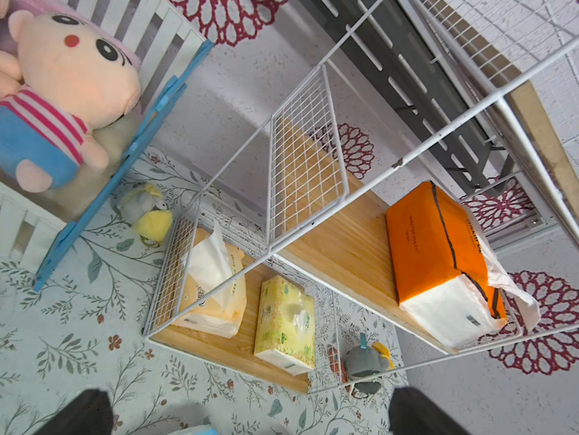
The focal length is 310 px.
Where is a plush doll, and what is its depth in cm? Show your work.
Pixel: (81, 88)
Endpoints: (5, 171), (96, 31)
Span in pixels = √((96 - 5)² + (171 - 31)²) = 167 px
Actual span ≈ 15.6 cm
Depth = focal length · actual span / span in pixels = 310 · 15.6 / 167 = 29.0 cm
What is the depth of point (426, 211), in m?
0.363
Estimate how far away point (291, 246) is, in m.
0.258
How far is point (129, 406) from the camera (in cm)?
35.1
